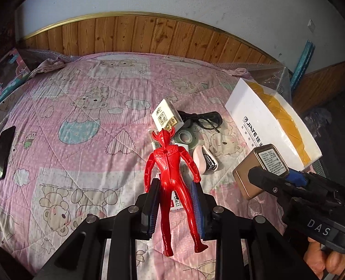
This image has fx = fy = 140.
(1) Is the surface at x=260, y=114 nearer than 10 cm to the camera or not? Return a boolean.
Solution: False
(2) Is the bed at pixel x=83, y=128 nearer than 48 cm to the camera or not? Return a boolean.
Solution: True
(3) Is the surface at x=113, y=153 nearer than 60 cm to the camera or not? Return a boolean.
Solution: True
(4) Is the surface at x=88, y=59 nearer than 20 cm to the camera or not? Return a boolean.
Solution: False
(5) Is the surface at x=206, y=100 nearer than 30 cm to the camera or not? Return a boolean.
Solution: False
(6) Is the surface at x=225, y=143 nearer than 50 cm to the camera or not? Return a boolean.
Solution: True
